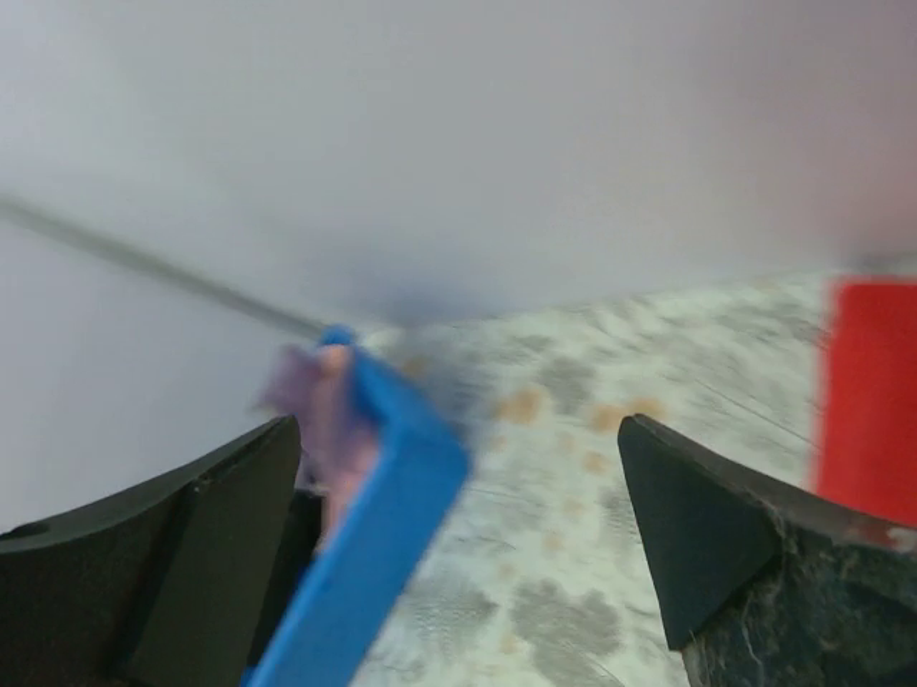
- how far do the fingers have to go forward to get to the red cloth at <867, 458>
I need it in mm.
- Measured along the approach axis, the fingertips are short of the red cloth at <867, 458> by 72 millimeters.
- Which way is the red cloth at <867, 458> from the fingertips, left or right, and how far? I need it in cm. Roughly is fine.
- In the left-right direction, the red cloth at <867, 458> is displaced from the claw by 23 centimeters right.
